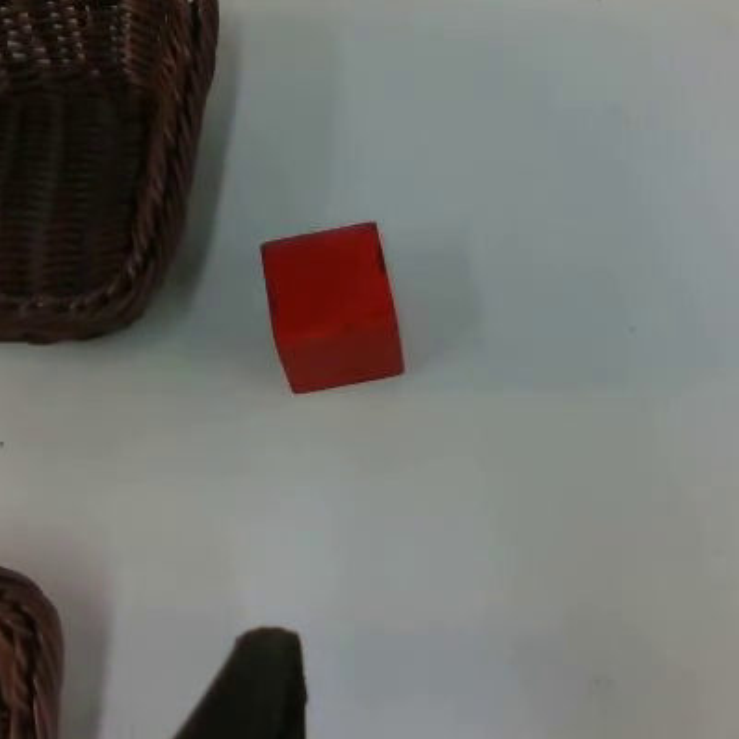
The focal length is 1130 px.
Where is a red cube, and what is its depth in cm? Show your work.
Location: (331, 307)
Opposite edges: (317, 232), (345, 384)
Span in pixels = sqrt((345 - 317)^2 + (384 - 232)^2) = 155 px
Real span: about 6.5 cm
Depth = focal length * real span / span in pixels = 1130 * 6.5 / 155 = 47.4 cm
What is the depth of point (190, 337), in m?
0.506
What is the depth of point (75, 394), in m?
0.500
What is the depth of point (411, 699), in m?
0.426
